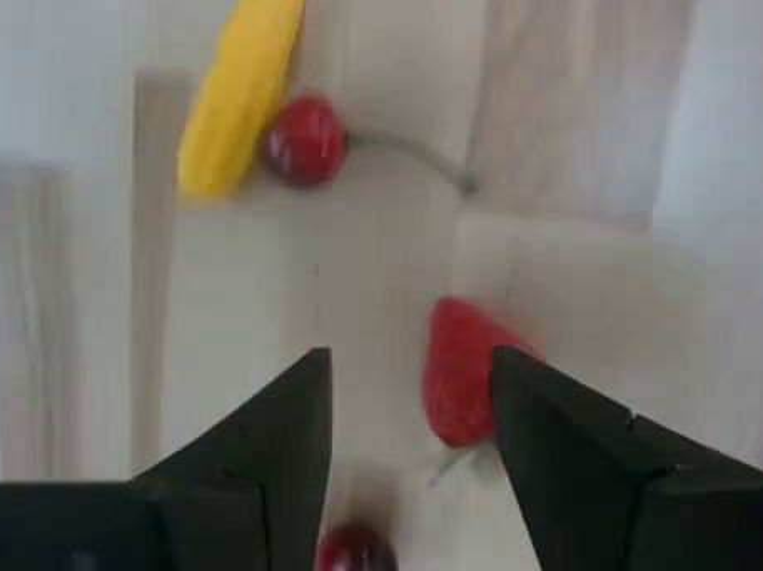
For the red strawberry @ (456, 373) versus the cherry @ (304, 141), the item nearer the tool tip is the red strawberry.
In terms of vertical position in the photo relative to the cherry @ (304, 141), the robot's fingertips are further down.
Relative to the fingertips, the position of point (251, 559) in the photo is lower.
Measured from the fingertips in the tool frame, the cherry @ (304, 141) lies 24 mm to the left, 40 mm up and 37 mm forward.
